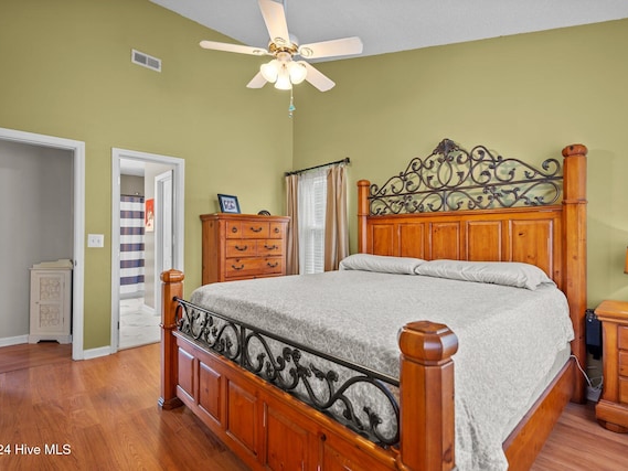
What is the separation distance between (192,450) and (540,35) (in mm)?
3925

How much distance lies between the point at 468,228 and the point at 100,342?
146 inches

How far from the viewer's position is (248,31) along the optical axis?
4238 millimetres

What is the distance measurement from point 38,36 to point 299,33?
2.46m

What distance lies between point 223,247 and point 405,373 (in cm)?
325

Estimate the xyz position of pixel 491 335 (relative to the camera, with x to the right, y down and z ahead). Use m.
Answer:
(0.70, 0.40, 1.35)

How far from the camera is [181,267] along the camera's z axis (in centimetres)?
410

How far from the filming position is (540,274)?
2.42 metres

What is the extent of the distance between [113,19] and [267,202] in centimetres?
258

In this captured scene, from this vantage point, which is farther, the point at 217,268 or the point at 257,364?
the point at 217,268

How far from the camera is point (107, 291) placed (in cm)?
356

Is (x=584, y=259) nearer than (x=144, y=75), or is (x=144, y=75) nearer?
(x=584, y=259)

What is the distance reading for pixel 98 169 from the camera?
3.50 m

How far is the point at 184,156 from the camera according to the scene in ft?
13.5

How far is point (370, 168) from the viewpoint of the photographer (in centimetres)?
409

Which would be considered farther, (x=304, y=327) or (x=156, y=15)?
(x=156, y=15)

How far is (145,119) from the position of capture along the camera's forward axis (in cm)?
381

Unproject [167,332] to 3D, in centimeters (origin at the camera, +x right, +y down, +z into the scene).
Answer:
(-100, 66, 239)

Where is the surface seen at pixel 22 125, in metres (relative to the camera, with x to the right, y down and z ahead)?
(-2.54, -0.96, 3.09)

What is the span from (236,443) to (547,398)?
168 centimetres

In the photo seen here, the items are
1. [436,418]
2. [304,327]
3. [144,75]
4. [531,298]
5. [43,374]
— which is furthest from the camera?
[144,75]

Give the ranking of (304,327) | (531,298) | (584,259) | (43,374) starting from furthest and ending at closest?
(43,374) → (584,259) → (531,298) → (304,327)

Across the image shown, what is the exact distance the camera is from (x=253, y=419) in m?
1.65
